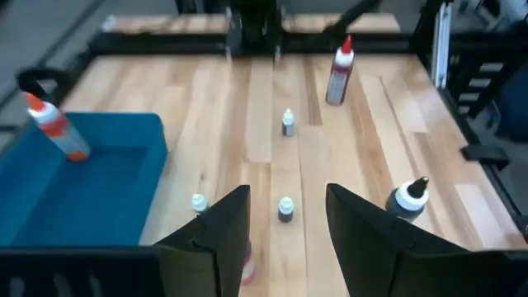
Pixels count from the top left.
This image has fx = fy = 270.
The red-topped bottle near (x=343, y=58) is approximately 0.033 meters in width.
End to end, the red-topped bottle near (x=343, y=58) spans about 0.119 meters.
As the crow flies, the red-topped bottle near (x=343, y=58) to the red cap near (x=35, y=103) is 0.443 meters.
